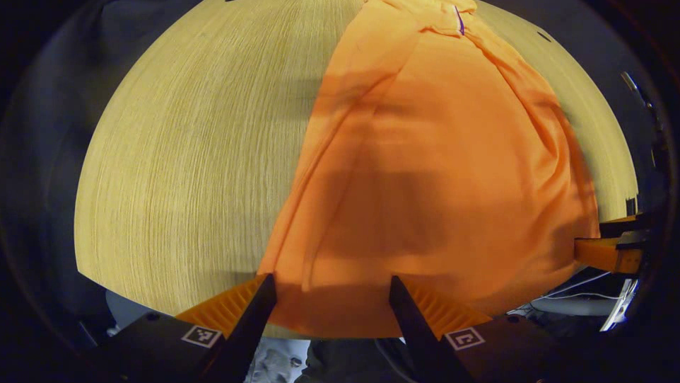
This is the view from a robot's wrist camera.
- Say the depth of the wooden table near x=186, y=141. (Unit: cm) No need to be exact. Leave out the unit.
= 18
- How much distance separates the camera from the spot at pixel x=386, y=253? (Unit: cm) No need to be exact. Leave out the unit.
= 15
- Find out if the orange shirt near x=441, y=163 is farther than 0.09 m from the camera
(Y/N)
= Y
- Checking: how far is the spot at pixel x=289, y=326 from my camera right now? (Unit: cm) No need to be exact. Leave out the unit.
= 14
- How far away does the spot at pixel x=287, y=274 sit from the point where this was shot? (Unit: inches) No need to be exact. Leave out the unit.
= 6
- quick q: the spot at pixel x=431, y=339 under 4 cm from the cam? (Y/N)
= N
